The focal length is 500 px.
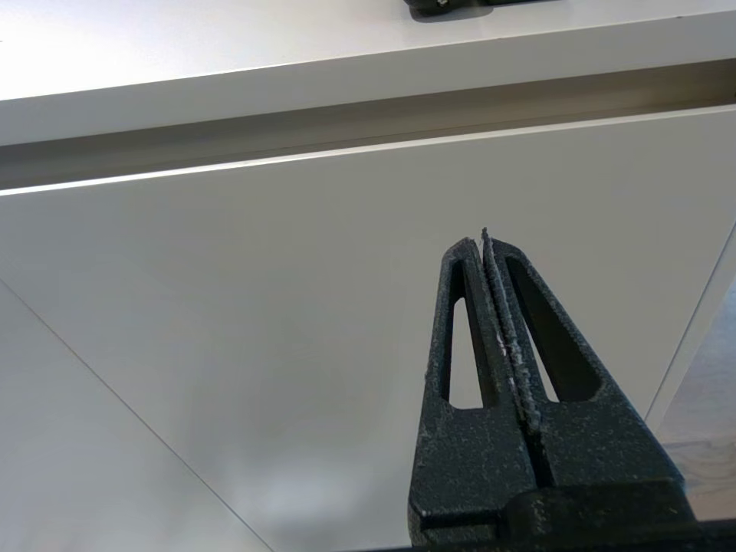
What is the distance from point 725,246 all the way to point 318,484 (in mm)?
462

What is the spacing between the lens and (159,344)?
1.212ft

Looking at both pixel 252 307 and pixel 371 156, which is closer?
pixel 371 156

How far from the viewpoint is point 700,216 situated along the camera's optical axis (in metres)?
0.282

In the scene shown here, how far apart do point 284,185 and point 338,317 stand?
11.2 cm

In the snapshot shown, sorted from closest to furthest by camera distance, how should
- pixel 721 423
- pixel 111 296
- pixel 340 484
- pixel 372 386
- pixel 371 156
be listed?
pixel 371 156
pixel 111 296
pixel 372 386
pixel 340 484
pixel 721 423

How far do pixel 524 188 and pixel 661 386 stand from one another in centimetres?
27.7

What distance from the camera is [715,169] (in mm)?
259

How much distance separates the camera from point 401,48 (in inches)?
8.80

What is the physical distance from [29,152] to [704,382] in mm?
1355

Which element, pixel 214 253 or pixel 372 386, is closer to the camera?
pixel 214 253

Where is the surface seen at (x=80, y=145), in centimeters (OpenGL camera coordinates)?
(-14.9, 6.8, -27.4)

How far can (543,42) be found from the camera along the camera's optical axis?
8.55 inches

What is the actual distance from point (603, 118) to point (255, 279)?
225 millimetres

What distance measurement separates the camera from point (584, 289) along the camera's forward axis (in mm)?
328

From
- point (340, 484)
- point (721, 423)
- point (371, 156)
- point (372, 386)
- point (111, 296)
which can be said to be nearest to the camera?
point (371, 156)

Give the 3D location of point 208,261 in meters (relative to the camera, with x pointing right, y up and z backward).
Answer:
(-0.095, 0.008, -0.310)

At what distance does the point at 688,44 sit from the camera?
214mm

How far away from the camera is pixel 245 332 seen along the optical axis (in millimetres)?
360

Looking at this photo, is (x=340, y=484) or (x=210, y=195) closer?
(x=210, y=195)

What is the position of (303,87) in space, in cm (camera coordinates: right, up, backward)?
(-2.9, 8.8, -23.6)

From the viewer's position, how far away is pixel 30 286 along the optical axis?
1.068 ft

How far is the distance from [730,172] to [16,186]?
1.300 ft
